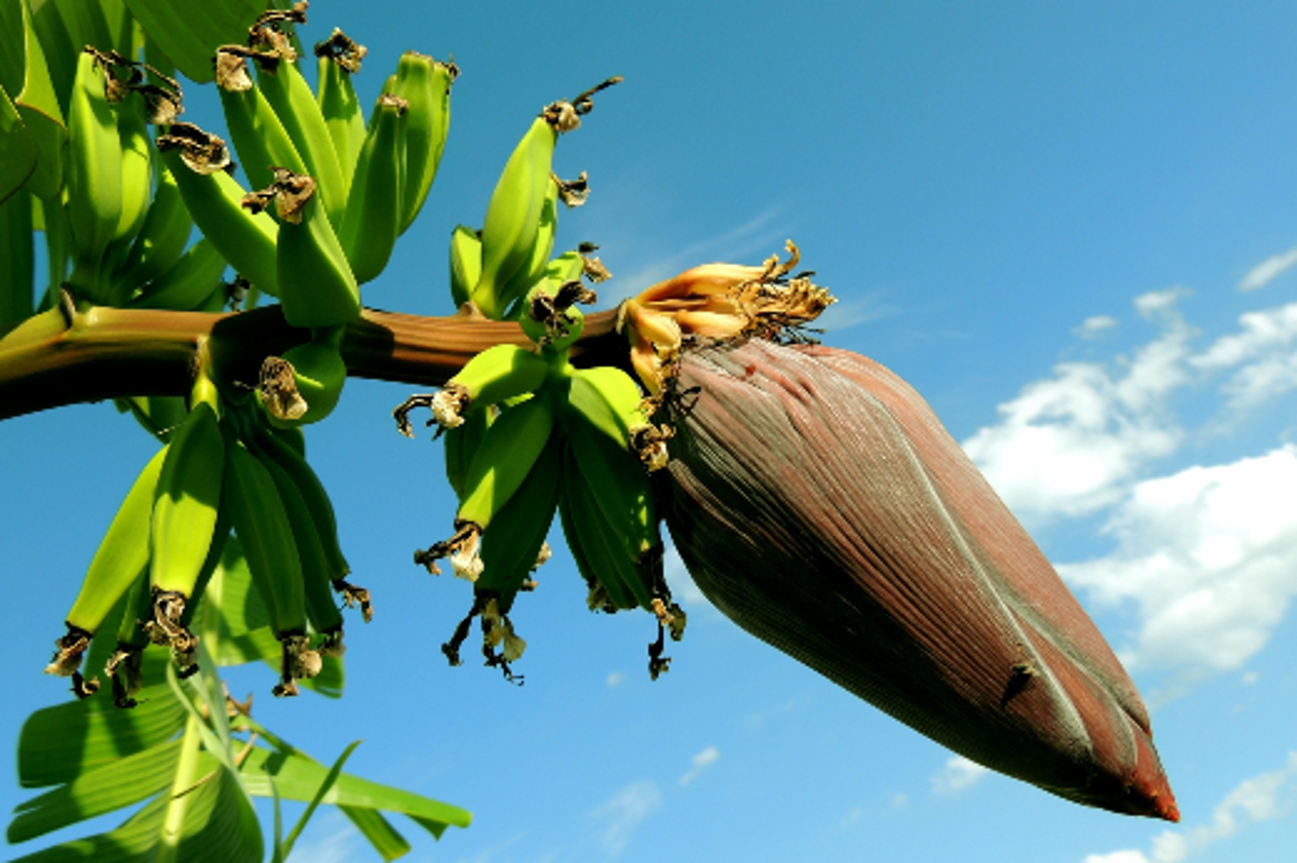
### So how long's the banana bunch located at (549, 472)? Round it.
close to 0.17 m

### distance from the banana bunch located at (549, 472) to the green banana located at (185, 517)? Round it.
Looks like 0.15 m.

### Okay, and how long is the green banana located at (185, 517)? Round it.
close to 0.11 m

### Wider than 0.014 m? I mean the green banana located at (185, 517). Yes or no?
yes

